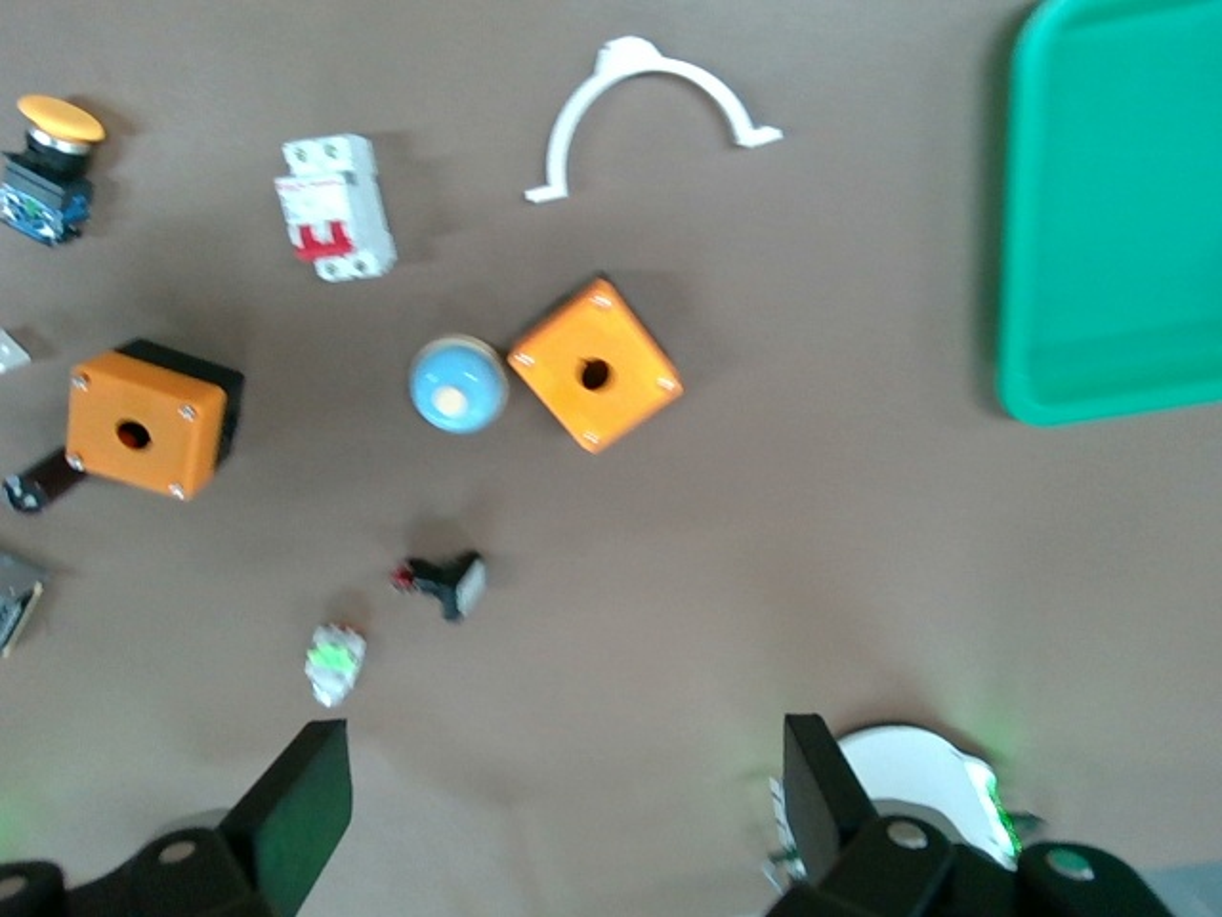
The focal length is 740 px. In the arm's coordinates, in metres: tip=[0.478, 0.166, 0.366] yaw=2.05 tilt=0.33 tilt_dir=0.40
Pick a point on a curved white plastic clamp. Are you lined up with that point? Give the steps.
Curved white plastic clamp: pixel (631, 56)
Where the gripper would land: (604, 342)
Gap right in the image ≈ 0.016 m
Gap up in the image ≈ 0.154 m
Image right, in the arm's axes = (cos(yaw), sin(yaw)) = (cos(2.05), sin(2.05)) = (-0.461, 0.887)
Image up, in the arm's axes = (-sin(yaw), cos(yaw)) = (-0.887, -0.461)
Move = gap right × image right + gap up × image up = 0.016 × (-0.461, 0.887) + 0.154 × (-0.887, -0.461) = (-0.144, -0.057) m
New position = tip + move = (0.478, 0.166) + (-0.144, -0.057) = (0.334, 0.109) m
Distance to move = √((-0.144)² + (-0.057)²) = 0.155 m
Lined up (within 0.02 m)? 0.155 ≥ 0.02, so no
